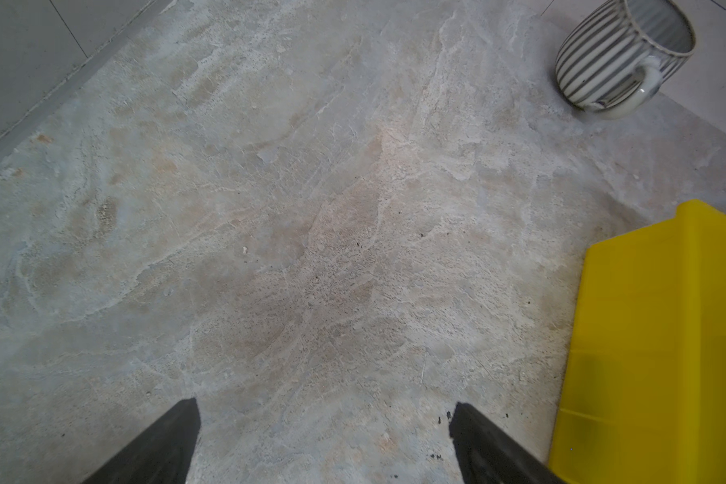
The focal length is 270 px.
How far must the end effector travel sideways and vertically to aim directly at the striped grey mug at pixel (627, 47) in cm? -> 28 to the right, then 13 up
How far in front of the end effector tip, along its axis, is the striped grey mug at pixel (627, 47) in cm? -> 24
